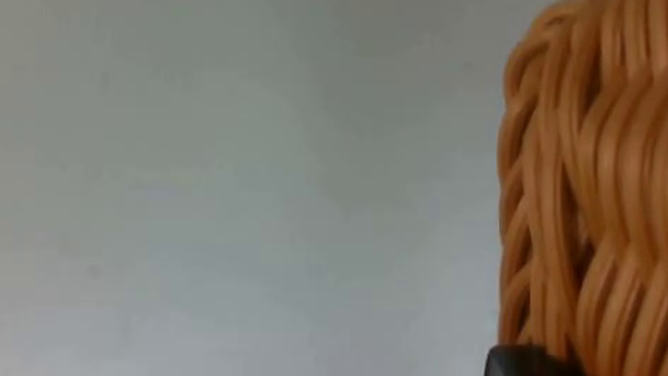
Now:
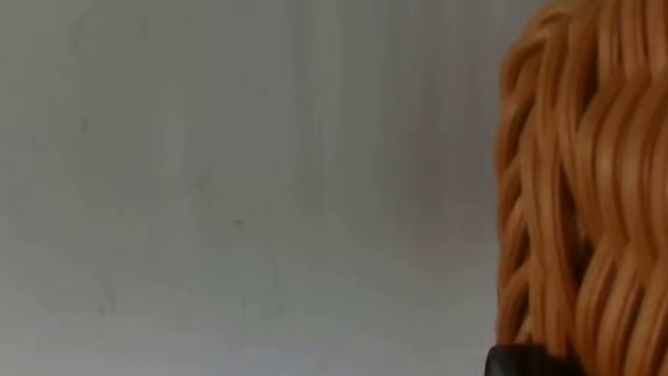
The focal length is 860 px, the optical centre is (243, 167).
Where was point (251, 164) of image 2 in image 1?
[100, 225]
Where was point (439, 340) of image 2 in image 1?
[259, 374]
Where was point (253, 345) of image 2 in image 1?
[102, 370]
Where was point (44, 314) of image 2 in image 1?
out of view
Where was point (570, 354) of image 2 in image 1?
on the gripper
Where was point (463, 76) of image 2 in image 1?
[271, 166]
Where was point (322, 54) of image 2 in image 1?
[158, 145]
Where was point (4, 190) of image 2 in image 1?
out of view
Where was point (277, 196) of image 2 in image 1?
[122, 251]
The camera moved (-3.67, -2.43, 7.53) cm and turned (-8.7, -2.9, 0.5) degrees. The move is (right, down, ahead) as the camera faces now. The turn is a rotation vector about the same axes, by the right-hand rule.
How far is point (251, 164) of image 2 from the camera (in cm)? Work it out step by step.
Match in image 1: (100, 225)
Lens distortion: small
Corrected for the turn = (100, 225) rotated by (8.7, 2.9, -0.5) degrees = (144, 95)
Parallax in x = 144 - 251 = -107 px
Pixels from centre = 144 - 243 = -99 px
Depth = (focal length * move right - pixels from centre * move ahead) / parallax = (860 * (-3.67) - (-99) * 7.53) / (-107) = (-3156.2 - (-745.47)) / (-107) = -2410.73 / (-107) = 22.5 cm
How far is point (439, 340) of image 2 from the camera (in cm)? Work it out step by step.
Match in image 1: (259, 374)
Lens distortion: small
Corrected for the turn = (259, 374) rotated by (8.7, 2.9, -0.5) degrees = (303, 240)
Parallax in x = 303 - 439 = -136 px
Pixels from centre = 303 - 243 = 60 px
Depth = (focal length * move right - pixels from centre * move ahead) / parallax = (860 * (-3.67) - 60 * 7.53) / (-136) = (-3156.2 - 451.8) / (-136) = -3608 / (-136) = 26.5 cm
